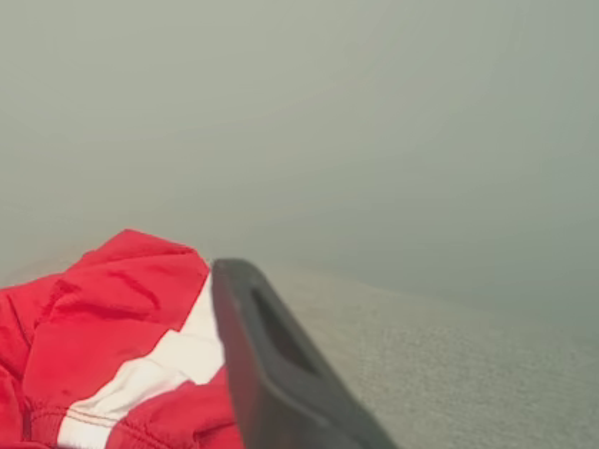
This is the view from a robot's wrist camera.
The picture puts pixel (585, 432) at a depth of 402 mm.
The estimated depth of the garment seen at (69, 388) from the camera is 302 mm.
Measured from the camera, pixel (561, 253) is 818 mm away.
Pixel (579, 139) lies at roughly 779 mm from the camera.
